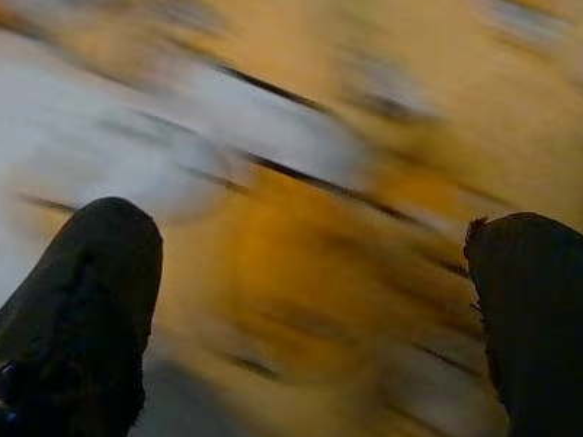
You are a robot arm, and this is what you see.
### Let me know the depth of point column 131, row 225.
Approx. 9.3 cm.

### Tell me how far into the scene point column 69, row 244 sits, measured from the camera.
Approx. 8.0 cm.

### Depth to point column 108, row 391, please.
Approx. 7.0 cm.

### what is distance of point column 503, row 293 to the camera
Approx. 9.4 cm.

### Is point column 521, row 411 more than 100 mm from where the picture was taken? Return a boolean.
False

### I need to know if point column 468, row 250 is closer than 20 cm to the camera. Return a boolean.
True

